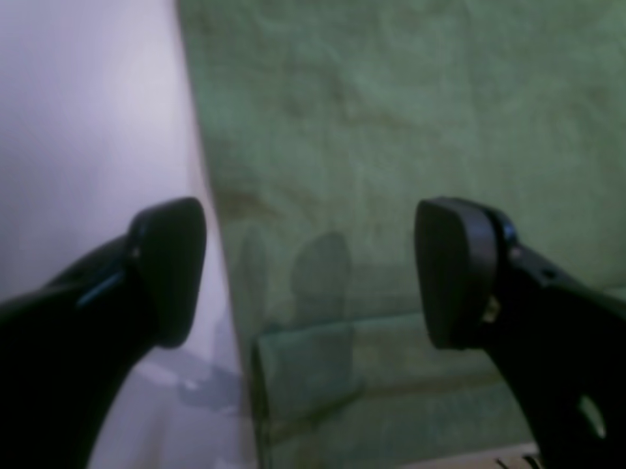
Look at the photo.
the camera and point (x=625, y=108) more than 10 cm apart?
yes
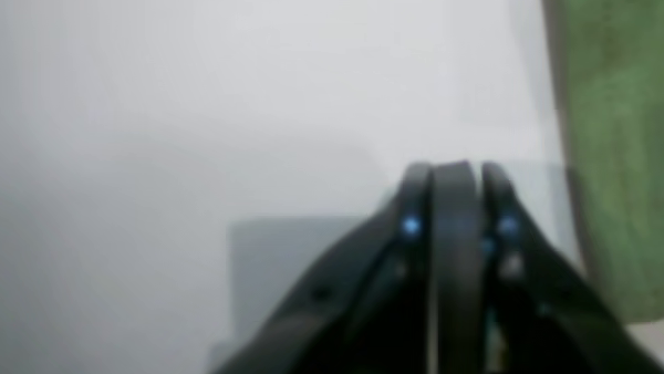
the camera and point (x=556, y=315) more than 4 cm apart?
yes
